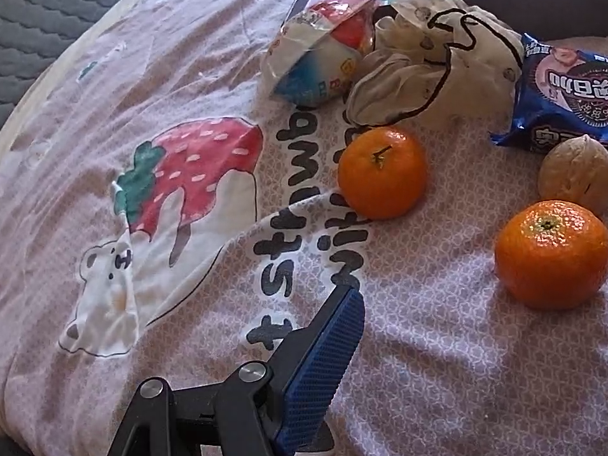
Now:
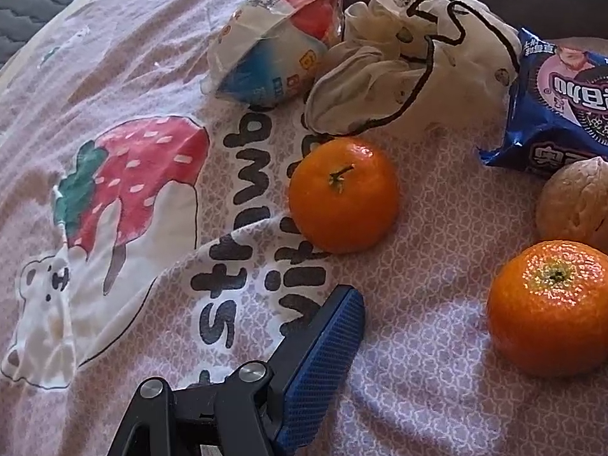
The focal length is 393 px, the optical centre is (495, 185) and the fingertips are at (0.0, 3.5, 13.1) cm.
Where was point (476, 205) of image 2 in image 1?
[490, 179]
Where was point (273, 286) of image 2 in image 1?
[324, 247]
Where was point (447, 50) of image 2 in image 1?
[462, 55]
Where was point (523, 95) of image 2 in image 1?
[525, 88]
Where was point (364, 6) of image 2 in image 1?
[391, 20]
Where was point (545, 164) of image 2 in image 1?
[545, 144]
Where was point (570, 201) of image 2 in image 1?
[562, 170]
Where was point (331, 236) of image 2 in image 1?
[373, 206]
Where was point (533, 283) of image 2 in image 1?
[527, 230]
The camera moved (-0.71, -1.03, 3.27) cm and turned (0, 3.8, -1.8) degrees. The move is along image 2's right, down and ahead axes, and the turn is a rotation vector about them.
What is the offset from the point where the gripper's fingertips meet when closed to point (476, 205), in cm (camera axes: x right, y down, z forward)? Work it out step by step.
Same point in image 1: (490, 179)
Lens distortion: small
With the camera's turn undone = (490, 179) rotated by (0, -3.8, 1.8) degrees = (464, 178)
Shift in y = 178 - 205 = -27 px
Pixels from centre = 178 - 185 = -7 px
Depth = (focal length * move down - pixels from centre * move ahead) / shift = (393 * (-1.03) - (-7) * 3.27) / (-27) = (-404.79 - (-22.89)) / (-27) = -381.9 / (-27) = 14.1 cm
Right of the camera = (x - centre x) * depth / focal length = (476 - 495) * 14.1 / 393 = -0.7 cm
Down from the camera = (y - centre y) * depth / focal length = (205 - 185) * 14.1 / 393 = 0.7 cm
From the fingertips = (right, down, depth) - fingertips = (-0.7, 0.7, 14.1) - (0.0, 3.5, 13.1) = (-0.7, -2.8, 1.0) cm
Is that point where the fingertips would close? no
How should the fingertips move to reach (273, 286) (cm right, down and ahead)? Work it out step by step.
Same point in image 1: (324, 247)
Lens distortion: too large to triangulate
Depth by eye: about 11.2 cm
Right of the camera: about -7.4 cm
Down from the camera: about 3.3 cm
From the fingertips = (right, down, depth) - fingertips = (-7.4, 3.3, 11.2) - (0.0, 3.5, 13.1) = (-7.4, -0.2, -1.9) cm
Is that point where the fingertips would close? no
